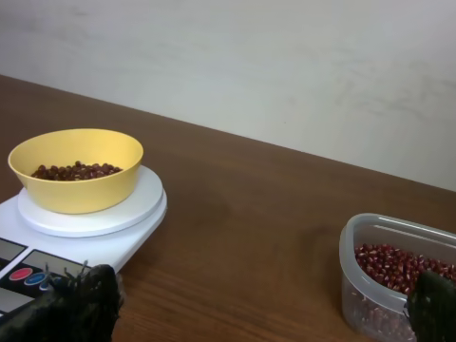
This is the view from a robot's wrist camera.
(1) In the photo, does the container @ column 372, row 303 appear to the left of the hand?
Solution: No.
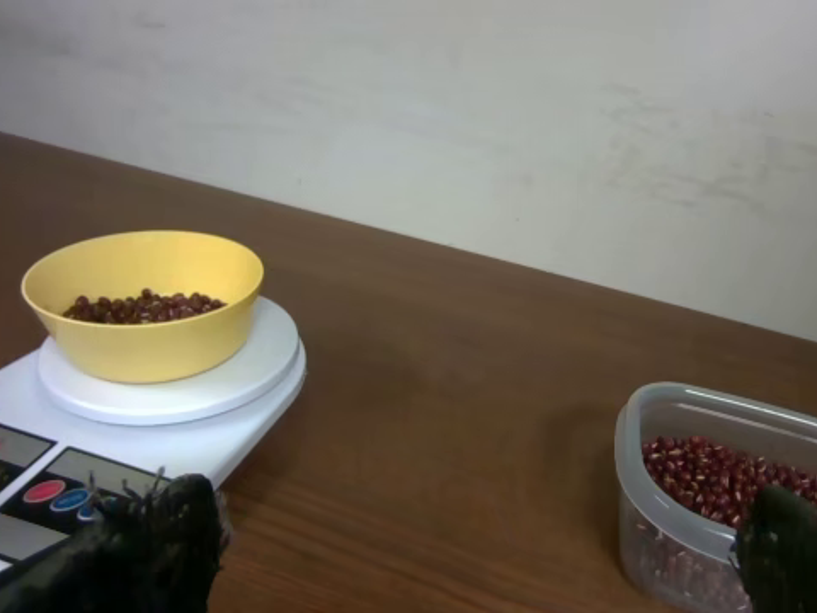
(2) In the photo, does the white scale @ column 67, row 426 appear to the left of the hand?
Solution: Yes.
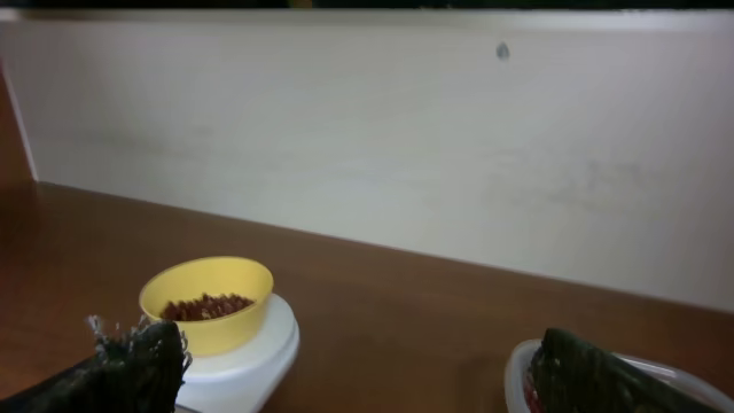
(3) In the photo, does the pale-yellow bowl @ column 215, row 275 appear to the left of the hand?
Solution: Yes.
